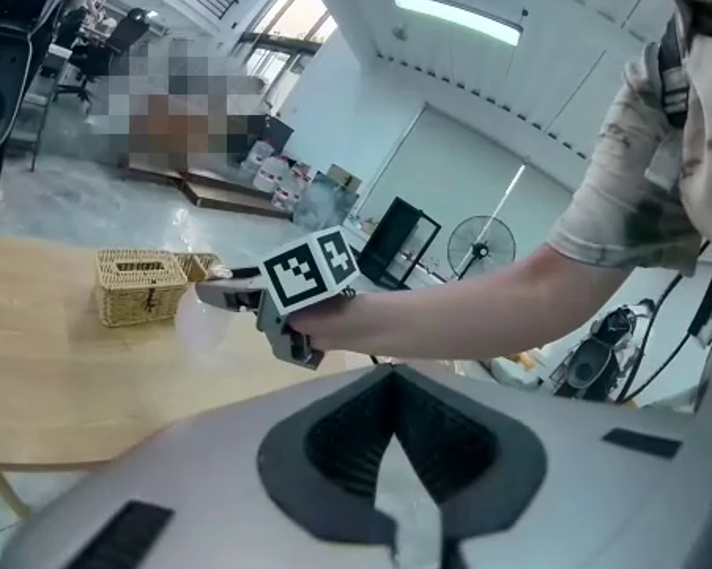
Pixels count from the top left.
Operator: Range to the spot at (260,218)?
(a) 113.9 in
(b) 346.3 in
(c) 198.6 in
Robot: (a) 113.9 in
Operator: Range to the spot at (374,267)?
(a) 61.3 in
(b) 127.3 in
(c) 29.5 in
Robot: (b) 127.3 in
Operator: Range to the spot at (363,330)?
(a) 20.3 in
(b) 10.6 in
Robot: (b) 10.6 in
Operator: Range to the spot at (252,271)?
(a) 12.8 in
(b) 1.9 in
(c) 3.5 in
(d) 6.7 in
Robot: (a) 12.8 in
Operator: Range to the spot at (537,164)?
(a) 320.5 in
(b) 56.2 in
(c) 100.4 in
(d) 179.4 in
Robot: (c) 100.4 in
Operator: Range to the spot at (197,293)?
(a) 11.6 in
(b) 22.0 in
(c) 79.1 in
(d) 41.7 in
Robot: (a) 11.6 in
